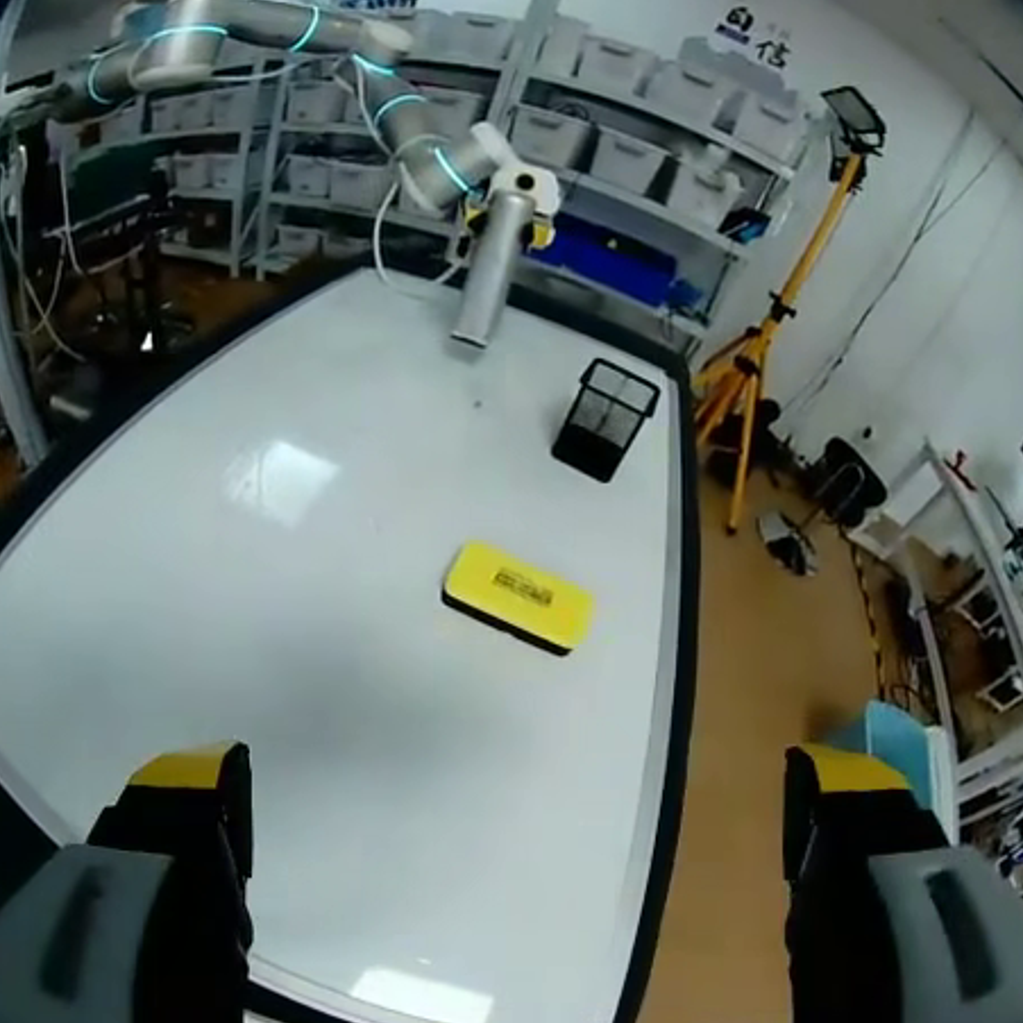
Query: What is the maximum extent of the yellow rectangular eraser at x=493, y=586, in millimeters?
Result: 110 mm.
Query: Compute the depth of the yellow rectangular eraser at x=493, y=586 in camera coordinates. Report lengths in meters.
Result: 0.351 m, roughly.
